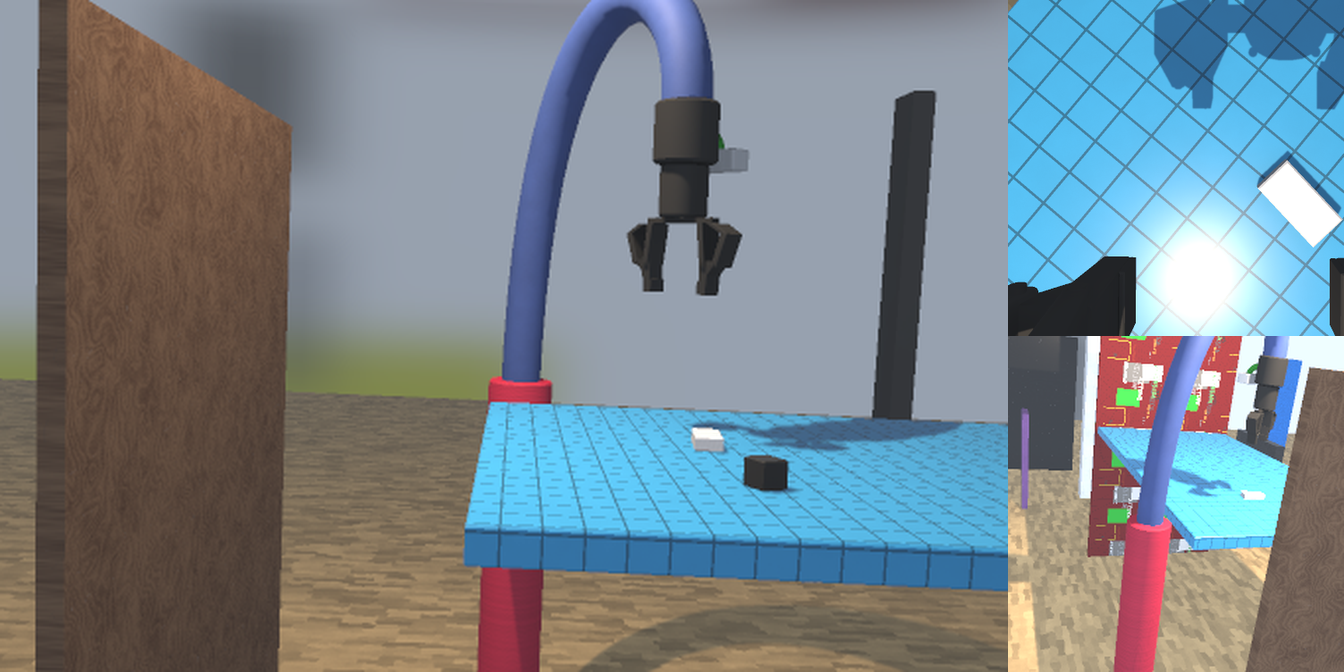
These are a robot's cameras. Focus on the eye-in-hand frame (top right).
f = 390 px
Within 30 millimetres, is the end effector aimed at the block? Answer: nope
